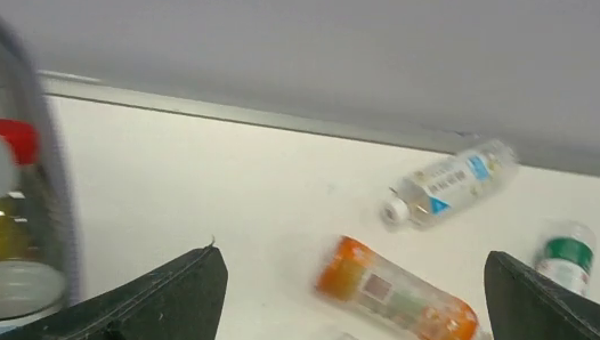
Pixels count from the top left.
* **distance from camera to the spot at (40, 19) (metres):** 0.554
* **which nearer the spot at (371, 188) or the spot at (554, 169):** spot at (371, 188)
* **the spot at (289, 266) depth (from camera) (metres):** 0.549
